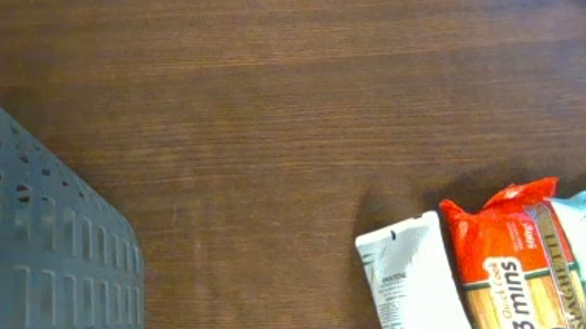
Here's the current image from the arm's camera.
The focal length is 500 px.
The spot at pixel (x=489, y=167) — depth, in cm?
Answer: Roughly 41.8 cm from the viewpoint.
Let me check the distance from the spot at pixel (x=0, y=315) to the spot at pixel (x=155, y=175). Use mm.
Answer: Close to 266 mm.
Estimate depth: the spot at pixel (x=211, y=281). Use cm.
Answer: Roughly 41.5 cm.
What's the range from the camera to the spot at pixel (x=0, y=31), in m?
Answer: The spot at pixel (x=0, y=31) sits about 0.515 m away.
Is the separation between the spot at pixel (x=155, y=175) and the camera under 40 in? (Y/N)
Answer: Y
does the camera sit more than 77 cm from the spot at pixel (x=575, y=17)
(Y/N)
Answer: N
